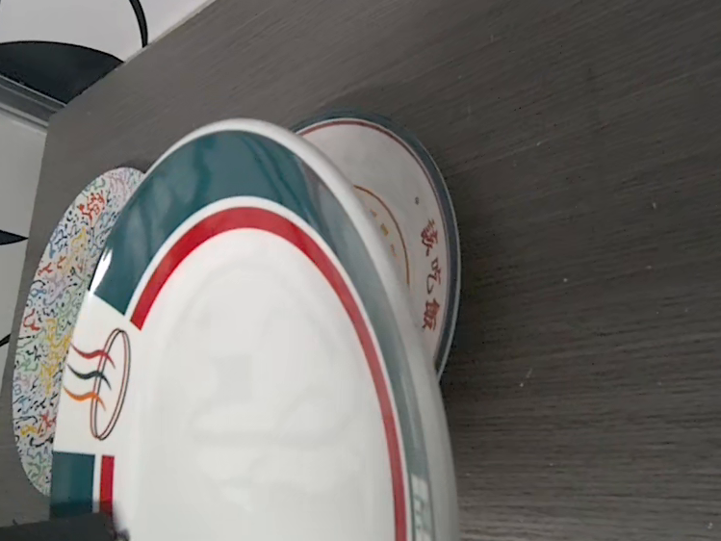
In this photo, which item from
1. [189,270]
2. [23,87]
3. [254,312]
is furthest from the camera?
[23,87]

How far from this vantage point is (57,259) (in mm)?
604

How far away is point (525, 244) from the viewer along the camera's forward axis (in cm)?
29.7

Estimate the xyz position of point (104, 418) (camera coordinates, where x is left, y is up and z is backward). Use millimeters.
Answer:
(99, -53, -248)

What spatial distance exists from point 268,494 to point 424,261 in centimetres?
15.5

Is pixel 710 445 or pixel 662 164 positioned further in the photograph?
pixel 662 164

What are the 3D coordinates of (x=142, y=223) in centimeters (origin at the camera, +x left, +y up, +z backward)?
(7.9, 1.6, -22.9)

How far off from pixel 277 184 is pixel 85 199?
18.78 inches

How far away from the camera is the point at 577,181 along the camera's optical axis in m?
0.287

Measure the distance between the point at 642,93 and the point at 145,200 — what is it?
206 mm

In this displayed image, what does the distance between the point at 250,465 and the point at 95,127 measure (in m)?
0.535

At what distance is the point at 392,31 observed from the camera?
384 millimetres

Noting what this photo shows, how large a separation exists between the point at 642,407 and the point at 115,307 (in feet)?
0.659

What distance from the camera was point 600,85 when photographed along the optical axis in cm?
28.9

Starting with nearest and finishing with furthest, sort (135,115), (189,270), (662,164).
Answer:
(189,270), (662,164), (135,115)

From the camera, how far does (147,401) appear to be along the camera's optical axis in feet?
0.782

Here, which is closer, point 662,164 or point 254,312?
point 254,312

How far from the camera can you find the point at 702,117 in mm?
258

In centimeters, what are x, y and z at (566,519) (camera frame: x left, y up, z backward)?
(-7.8, -8.9, -26.0)

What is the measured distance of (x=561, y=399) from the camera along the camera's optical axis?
0.888ft

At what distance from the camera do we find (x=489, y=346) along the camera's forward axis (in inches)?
11.73

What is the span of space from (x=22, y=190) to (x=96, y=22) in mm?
236

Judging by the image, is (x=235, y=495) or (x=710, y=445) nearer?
(x=235, y=495)
